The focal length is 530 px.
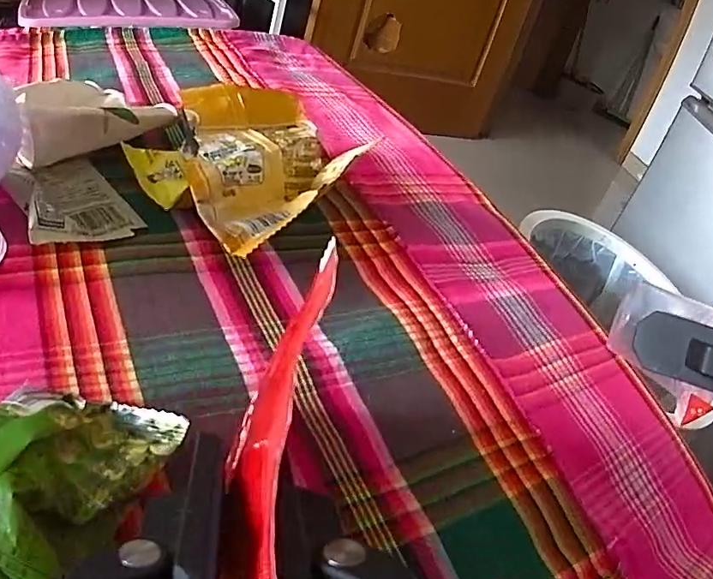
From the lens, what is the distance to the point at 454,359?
0.23 metres

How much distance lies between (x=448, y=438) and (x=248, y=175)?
150 millimetres

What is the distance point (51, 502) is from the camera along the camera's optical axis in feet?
0.35

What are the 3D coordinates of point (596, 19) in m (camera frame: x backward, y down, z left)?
(-2.776, -1.671, -1.603)

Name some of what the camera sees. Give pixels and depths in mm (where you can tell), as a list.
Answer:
- red wrapper (275,410)
- green bag (22,480): 102 mm

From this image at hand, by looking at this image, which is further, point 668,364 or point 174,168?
point 174,168

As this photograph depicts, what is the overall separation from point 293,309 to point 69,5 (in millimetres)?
1221

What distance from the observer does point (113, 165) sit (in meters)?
0.25

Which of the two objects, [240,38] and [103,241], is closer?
[103,241]

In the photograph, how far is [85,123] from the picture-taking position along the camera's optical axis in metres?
0.22

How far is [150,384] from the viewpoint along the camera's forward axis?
166mm

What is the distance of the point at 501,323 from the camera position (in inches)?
10.09

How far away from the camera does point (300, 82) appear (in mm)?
408

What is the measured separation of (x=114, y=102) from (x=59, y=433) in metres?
0.21

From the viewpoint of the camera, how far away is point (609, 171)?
2347 mm

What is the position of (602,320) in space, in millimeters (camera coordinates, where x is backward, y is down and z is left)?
(-528, 30, -269)

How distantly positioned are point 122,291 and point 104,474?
0.09m

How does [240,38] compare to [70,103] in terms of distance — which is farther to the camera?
[240,38]
